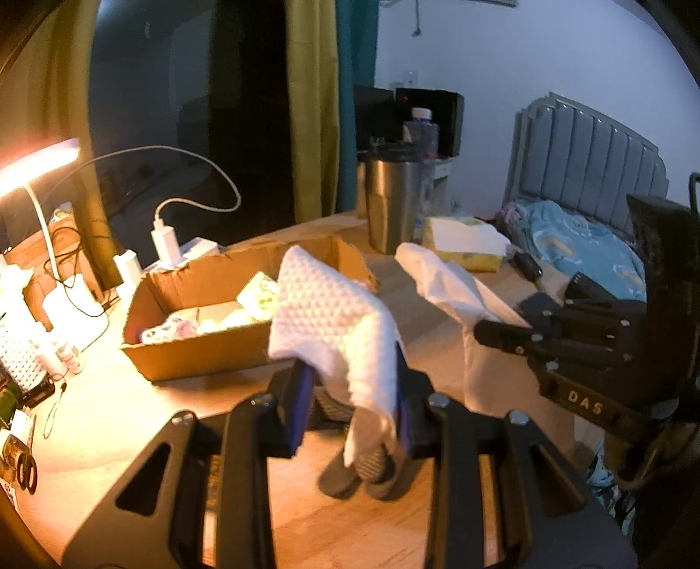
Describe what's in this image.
Two black grippers work over a wooden desk with an open cardboard box, a steel tumbler and a lit lamp, with a bed in the background.
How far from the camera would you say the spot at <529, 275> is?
Looking through the camera, the spot at <529, 275> is about 36.4 cm away.
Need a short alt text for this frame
Robot grippers at work over a cluttered wooden desk
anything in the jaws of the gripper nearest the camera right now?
Yes, it's holding a white textured cloth.
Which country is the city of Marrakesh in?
Marrakesh is in Morocco.
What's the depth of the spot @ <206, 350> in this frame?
As far as I can tell, the spot @ <206, 350> is 21.0 cm from the camera.
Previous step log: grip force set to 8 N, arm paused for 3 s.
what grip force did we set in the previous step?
8 N
